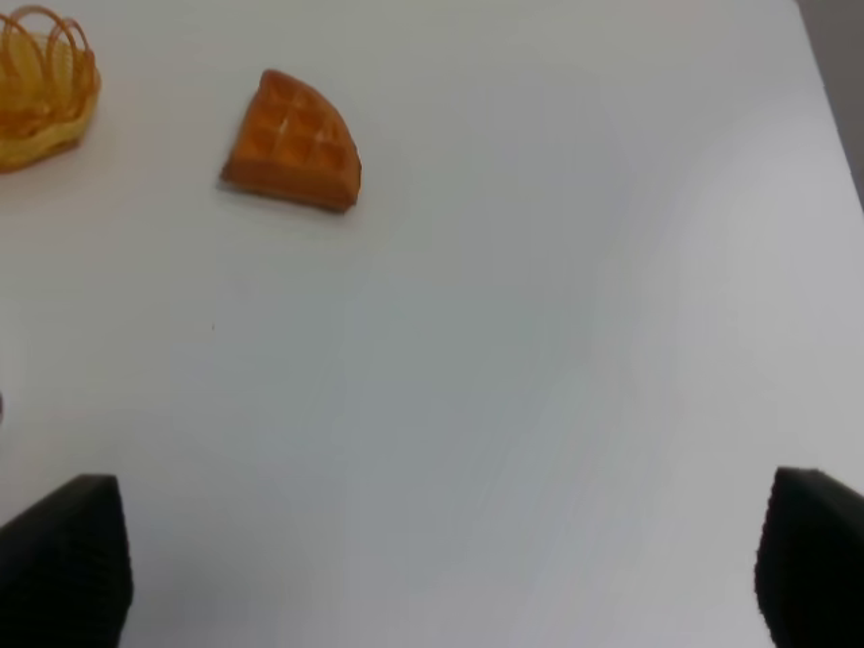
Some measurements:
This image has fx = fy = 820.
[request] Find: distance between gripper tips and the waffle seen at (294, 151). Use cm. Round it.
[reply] 40
